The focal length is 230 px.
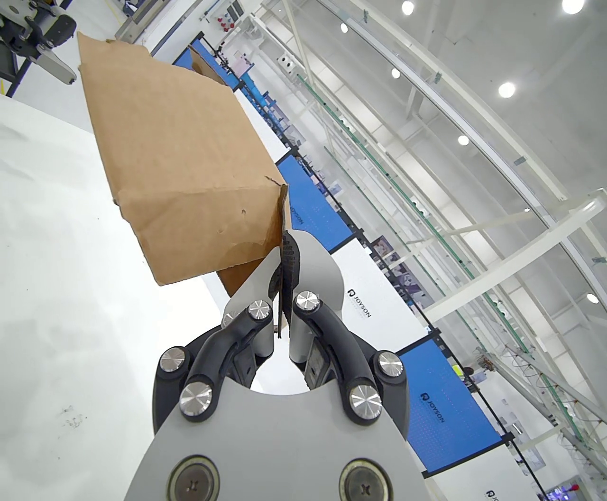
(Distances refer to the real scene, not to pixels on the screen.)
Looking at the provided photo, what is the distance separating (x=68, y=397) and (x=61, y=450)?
0.171 ft

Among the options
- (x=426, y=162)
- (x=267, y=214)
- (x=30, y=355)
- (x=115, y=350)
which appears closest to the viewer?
(x=267, y=214)

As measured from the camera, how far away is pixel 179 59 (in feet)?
9.662

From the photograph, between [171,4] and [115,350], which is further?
[171,4]

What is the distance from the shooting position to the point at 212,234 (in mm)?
115

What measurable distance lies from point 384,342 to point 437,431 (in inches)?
44.13

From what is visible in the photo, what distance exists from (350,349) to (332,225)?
9.445 ft

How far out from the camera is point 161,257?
0.106m

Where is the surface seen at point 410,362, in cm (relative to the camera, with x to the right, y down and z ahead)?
(142.7, 131.6, 255.3)

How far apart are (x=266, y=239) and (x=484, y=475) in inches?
158.89

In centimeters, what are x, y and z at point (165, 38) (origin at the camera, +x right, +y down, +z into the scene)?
(-156.3, -275.0, 278.9)

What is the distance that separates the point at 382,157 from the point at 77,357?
16.704 feet

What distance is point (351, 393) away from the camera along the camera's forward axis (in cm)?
5.7

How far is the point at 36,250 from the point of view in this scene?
307 mm

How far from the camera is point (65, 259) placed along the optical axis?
333mm

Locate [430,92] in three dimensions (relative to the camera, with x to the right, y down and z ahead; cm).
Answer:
(195.9, -212.7, 287.5)

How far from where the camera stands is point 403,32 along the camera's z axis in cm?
293.6

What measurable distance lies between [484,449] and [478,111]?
13.312 ft

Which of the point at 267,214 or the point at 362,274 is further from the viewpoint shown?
the point at 362,274

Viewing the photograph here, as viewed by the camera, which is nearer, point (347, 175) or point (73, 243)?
point (73, 243)

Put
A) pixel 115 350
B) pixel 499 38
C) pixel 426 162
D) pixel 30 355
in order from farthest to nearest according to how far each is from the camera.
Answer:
pixel 426 162
pixel 499 38
pixel 115 350
pixel 30 355

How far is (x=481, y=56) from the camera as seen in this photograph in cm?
264.6

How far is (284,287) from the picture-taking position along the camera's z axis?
12.0 centimetres
